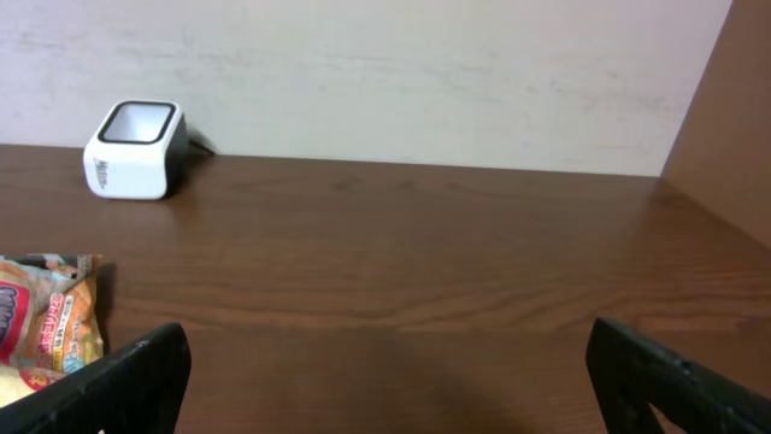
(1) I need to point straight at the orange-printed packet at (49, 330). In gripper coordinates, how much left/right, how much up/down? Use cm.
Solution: Left by 22.0 cm and down by 10.5 cm
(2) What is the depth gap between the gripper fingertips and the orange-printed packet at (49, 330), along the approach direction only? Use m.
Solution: About 0.128 m
